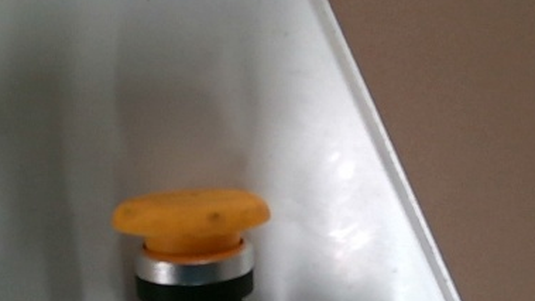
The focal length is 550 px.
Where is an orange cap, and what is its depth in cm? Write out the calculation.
Pixel: (188, 225)
Edge pixels: (113, 226), (257, 226)
Apparent size = 257 - 113 = 144 px
Actual size ≈ 3.4 cm
Depth = focal length × actual size / apparent size = 550 × 3.4 / 144 = 13.0 cm
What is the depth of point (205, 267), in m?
0.128
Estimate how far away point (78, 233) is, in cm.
15.8
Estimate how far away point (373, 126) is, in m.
0.155
